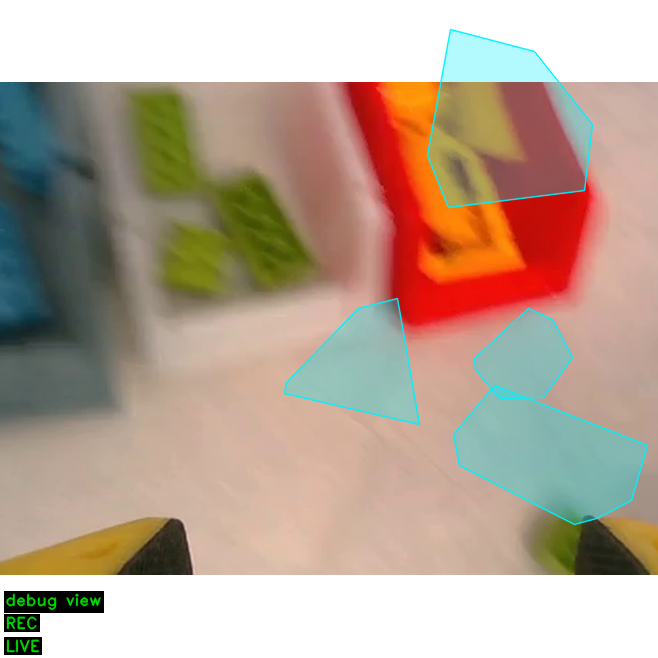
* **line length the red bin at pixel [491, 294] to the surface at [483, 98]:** 12.7 centimetres
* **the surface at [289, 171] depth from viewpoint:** 37.6 centimetres
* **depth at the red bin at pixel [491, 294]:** 34.5 centimetres
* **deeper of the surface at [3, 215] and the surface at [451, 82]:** The surface at [451, 82]
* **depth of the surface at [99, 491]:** 30.4 centimetres
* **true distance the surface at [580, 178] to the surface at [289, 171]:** 17.2 centimetres
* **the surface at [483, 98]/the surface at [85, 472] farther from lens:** The surface at [483, 98]
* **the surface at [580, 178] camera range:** 34.0 centimetres
